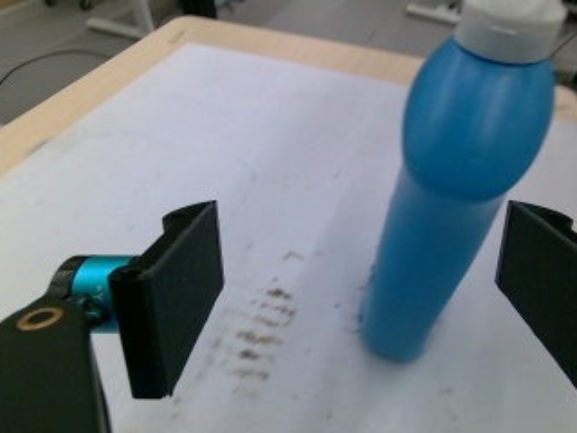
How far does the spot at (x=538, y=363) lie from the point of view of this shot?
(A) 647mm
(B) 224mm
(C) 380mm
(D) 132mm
B
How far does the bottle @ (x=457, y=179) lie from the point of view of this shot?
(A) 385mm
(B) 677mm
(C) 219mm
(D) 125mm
D
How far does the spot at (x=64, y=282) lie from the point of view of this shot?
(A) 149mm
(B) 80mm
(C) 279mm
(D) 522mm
B
